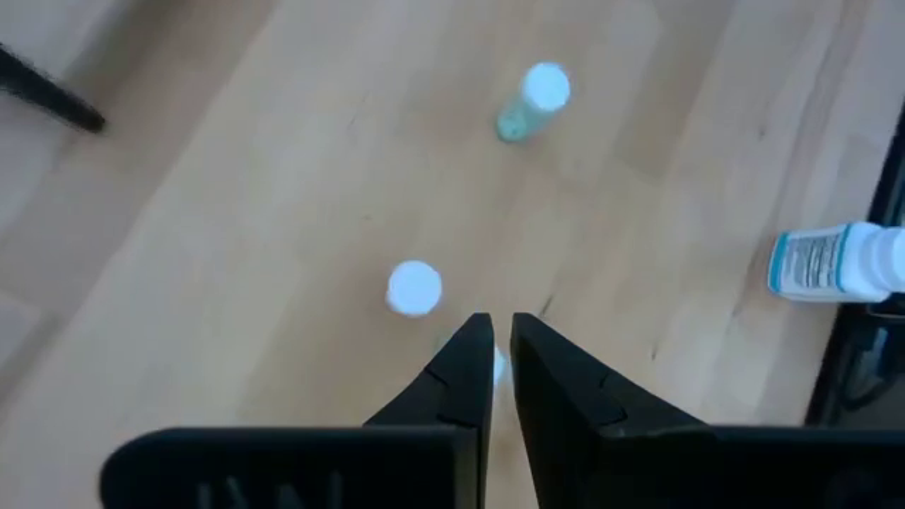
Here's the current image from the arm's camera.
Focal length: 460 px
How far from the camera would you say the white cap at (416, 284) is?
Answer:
Around 8.8 inches.
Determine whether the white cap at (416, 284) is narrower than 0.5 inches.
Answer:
nope
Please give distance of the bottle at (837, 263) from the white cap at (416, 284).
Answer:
My estimate is 11.1 inches.
